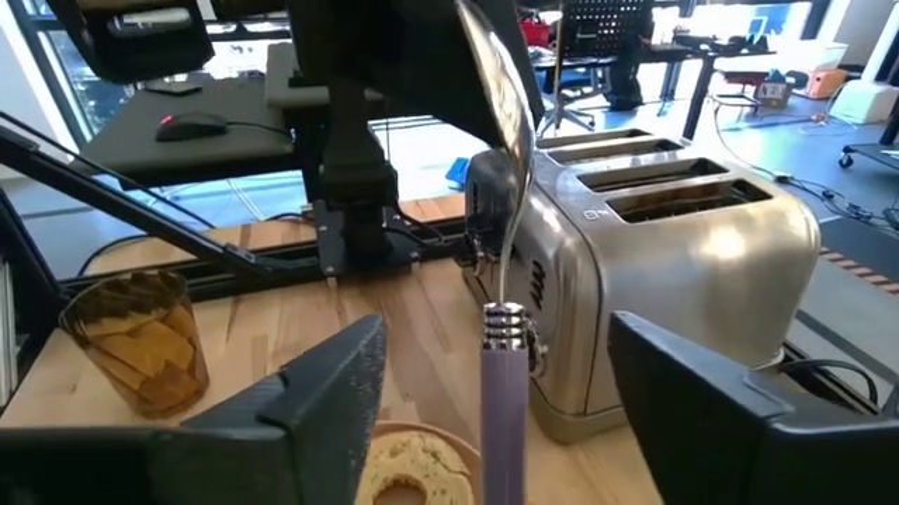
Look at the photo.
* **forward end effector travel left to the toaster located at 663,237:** 22 cm.
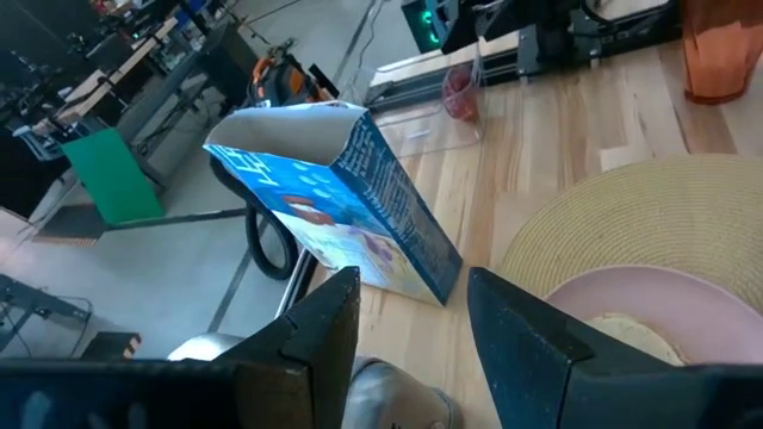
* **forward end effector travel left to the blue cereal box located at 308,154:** 23 cm.
